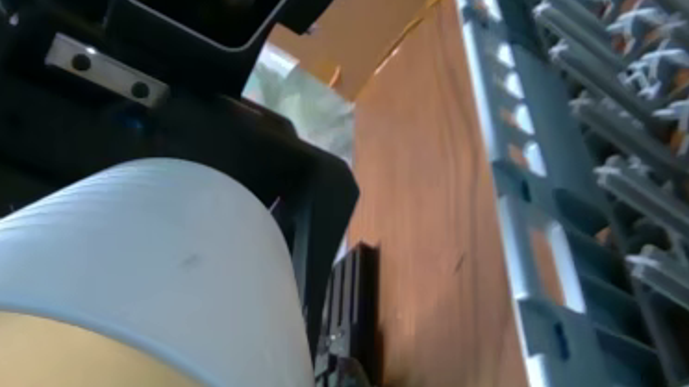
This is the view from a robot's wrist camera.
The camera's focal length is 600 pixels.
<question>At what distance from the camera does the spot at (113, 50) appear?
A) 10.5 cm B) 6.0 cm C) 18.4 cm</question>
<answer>C</answer>
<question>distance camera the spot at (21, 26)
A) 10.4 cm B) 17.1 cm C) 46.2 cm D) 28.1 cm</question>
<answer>B</answer>
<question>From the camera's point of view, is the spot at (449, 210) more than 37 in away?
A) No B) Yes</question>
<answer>A</answer>
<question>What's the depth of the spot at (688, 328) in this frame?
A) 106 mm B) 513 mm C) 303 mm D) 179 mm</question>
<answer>C</answer>
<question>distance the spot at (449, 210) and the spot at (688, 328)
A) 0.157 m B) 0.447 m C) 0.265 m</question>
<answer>C</answer>
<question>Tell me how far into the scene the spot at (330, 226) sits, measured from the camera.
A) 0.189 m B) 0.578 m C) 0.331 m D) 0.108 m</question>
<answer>A</answer>
